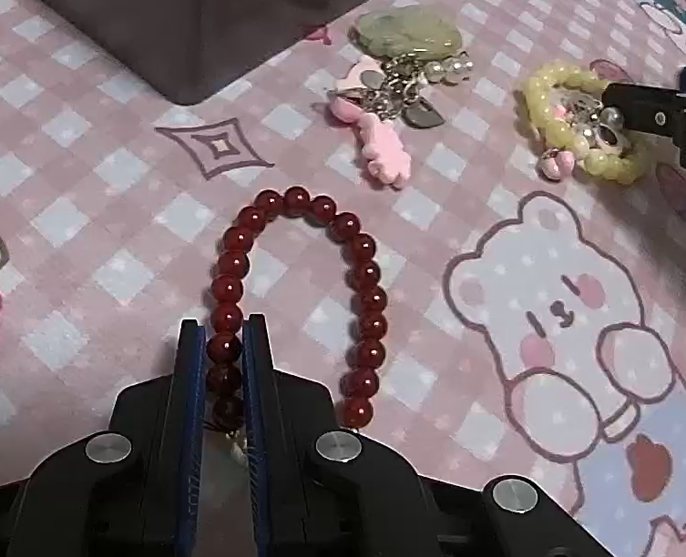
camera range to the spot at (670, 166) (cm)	22.5
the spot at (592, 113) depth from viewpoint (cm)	21.6
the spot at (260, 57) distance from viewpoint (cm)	18.0
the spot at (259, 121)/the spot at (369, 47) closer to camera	spot at (259, 121)
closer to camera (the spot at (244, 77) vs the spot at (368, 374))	spot at (368, 374)
